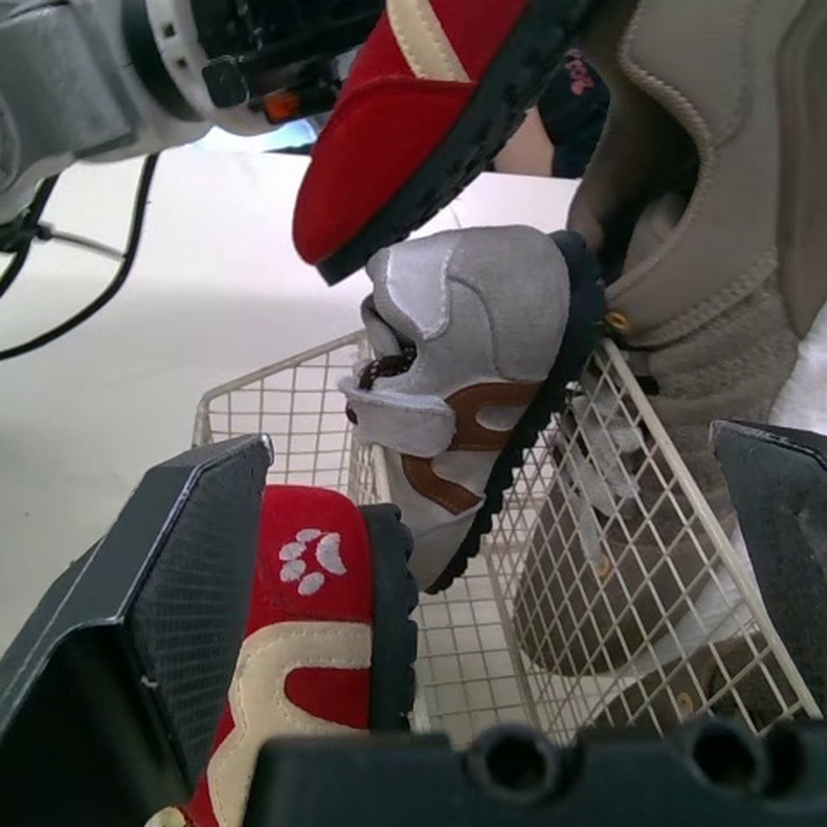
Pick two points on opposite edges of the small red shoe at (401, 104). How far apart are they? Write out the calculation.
Actual span ≈ 4.1 cm
Opposite edges: (351, 73), (490, 159)
Apparent span = √((490 - 351)² + (159 - 73)²) = 163 px
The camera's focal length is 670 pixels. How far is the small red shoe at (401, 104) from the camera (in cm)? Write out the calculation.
Depth = focal length × actual span / apparent span = 670 × 4.1 / 163 = 16.9 cm
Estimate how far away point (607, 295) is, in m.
0.194
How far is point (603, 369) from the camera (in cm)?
20.6
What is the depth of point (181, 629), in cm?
6.9
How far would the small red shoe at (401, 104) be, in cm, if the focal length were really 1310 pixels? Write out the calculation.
Depth = focal length × actual span / apparent span = 1310 × 4.1 / 163 = 33.0 cm
